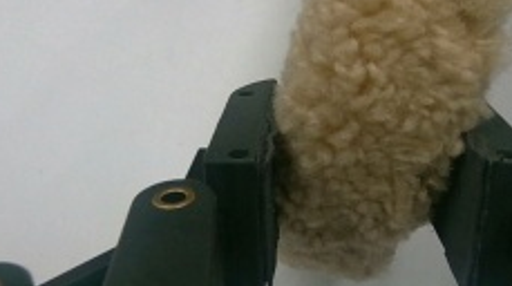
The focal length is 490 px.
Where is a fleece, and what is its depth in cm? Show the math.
Pixel: (401, 41)
Endpoints: (293, 31), (485, 91)
Size in the image = √((485 − 293)² + (91 − 31)²) = 201 px
True size ≈ 3.8 cm
Distance from the camera = focal length × true size ÷ size in the image = 490 × 3.8 ÷ 201 = 9.3 cm
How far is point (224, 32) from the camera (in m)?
0.236
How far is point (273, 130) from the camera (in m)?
0.096
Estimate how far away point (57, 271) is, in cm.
16.1
